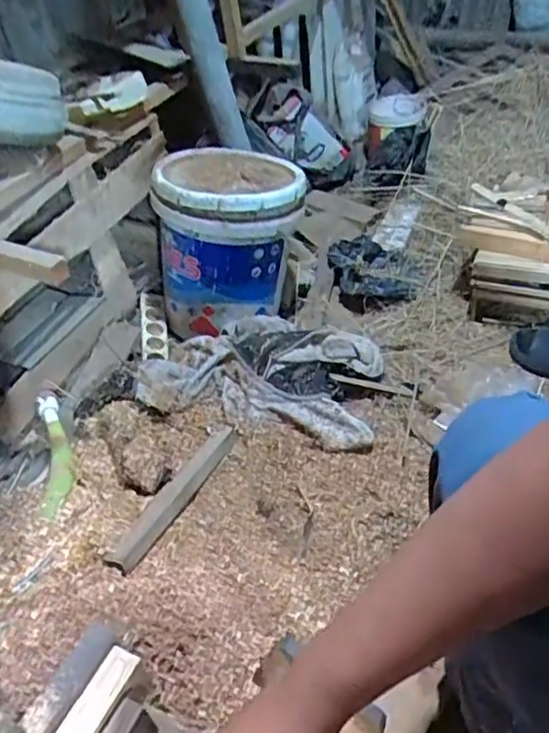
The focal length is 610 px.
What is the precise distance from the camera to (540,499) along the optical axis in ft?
1.171

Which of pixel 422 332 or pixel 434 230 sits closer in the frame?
pixel 422 332

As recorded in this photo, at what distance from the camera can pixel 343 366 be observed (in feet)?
3.888

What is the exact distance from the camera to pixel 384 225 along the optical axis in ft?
5.256

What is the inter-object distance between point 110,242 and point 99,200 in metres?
0.103

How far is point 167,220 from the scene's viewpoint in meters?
1.136

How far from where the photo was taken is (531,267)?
1.269m

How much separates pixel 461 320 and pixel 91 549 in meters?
0.909

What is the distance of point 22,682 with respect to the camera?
64.5cm

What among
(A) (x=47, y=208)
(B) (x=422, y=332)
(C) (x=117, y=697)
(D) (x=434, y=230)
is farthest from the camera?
(D) (x=434, y=230)

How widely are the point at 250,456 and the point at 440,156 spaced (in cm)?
111.3

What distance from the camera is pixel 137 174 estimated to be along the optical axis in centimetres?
122.0

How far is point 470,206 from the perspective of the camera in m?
1.297

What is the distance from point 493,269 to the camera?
4.218 feet

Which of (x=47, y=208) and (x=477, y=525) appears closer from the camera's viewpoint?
(x=477, y=525)

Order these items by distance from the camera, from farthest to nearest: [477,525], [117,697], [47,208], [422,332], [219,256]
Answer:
[422,332], [219,256], [47,208], [117,697], [477,525]

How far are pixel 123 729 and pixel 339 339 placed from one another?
0.817 meters

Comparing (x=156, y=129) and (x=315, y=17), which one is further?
(x=315, y=17)

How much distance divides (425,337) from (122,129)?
2.395 ft

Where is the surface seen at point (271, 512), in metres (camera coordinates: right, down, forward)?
(-0.006, 0.251, 1.038)

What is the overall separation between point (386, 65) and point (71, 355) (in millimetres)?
1379

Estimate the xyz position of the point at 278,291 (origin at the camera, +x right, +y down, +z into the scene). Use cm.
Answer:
(0.9, -15.5, 126.4)

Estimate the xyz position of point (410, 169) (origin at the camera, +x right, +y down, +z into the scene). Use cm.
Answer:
(37.8, -54.6, 169.4)
